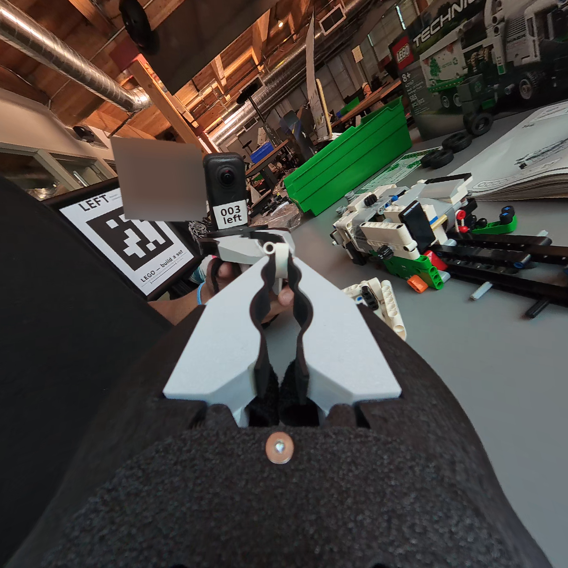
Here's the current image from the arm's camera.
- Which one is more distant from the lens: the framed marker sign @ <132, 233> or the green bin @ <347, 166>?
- It would be the framed marker sign.
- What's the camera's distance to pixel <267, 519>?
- About 0.041 meters.
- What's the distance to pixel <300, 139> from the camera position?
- 1.382 meters or so.
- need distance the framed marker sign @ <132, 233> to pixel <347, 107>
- approx 4.545 meters
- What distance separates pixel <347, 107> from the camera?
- Somewhere near 3.929 meters.
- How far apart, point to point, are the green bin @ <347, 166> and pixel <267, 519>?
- Looks like 0.600 meters.
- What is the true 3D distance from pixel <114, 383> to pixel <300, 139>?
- Roughly 1.502 meters.
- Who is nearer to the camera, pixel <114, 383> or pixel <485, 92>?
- That's pixel <114, 383>.
